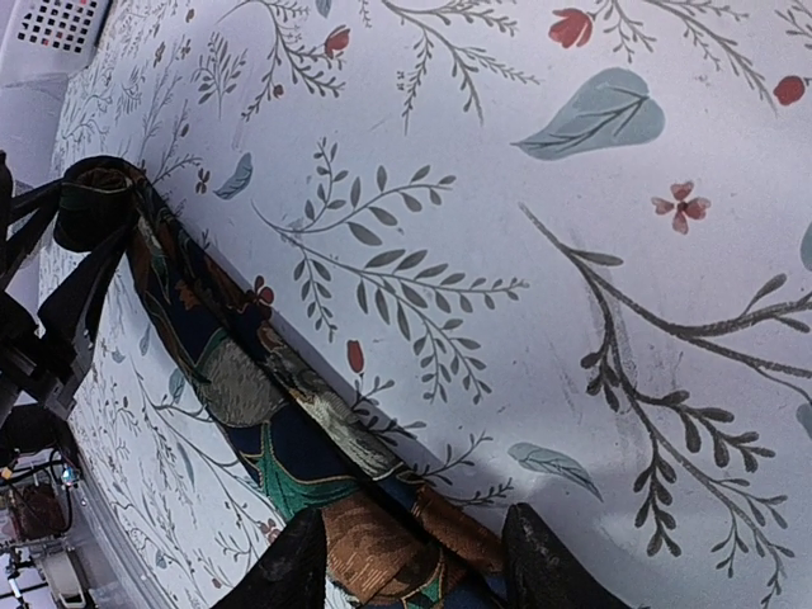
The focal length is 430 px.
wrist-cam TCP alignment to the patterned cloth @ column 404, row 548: Left by 0.002 m / down by 0.015 m
